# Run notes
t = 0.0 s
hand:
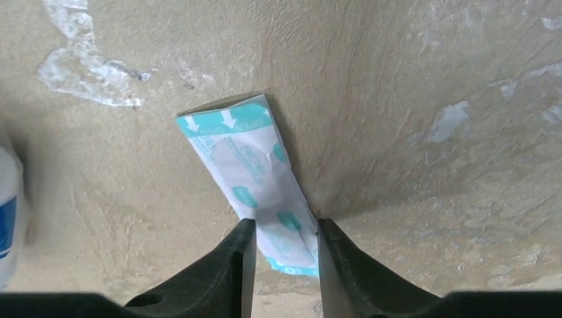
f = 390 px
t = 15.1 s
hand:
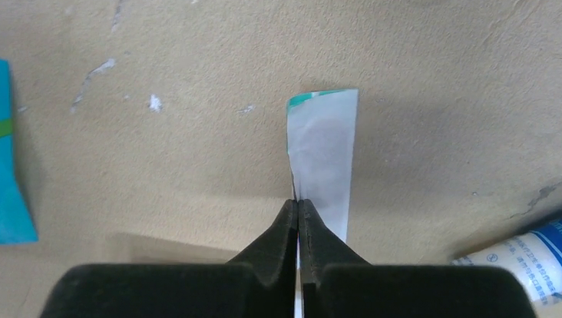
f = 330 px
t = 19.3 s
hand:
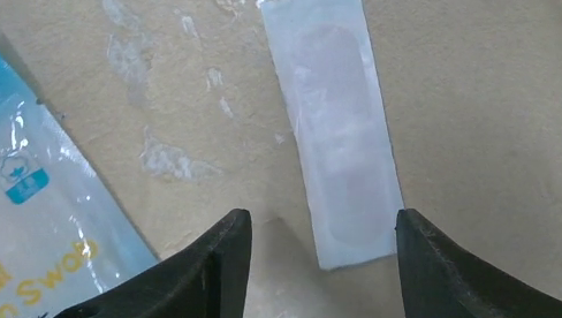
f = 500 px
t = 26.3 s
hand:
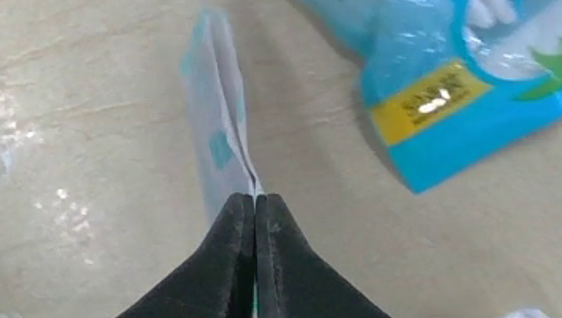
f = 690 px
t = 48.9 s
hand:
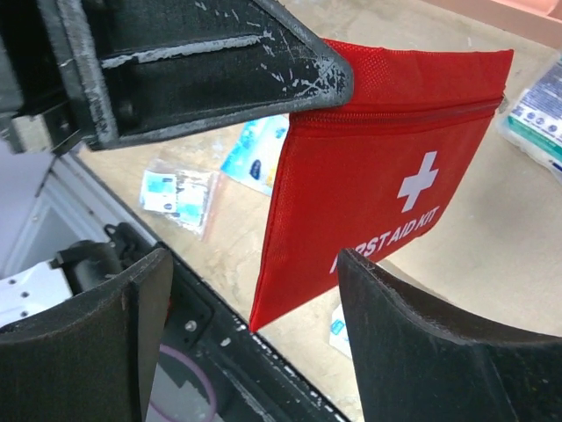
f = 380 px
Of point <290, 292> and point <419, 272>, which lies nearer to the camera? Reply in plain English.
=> Should be point <290, 292>.
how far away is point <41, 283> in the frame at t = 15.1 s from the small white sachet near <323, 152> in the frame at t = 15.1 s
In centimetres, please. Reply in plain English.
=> roughly 17.0 centimeters
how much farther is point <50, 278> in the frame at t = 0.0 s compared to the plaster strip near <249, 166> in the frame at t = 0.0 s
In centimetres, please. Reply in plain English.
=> That's about 7.6 centimeters.
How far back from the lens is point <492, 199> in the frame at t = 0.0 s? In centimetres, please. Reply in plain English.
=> 13.6 centimeters or so.
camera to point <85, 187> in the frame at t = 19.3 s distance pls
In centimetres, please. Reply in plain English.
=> Point <85, 187> in the frame at t = 19.3 s sits about 17.7 centimeters away.
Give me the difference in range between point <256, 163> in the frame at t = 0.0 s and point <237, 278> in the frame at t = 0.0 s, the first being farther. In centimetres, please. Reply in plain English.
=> 4.5 centimeters more distance.
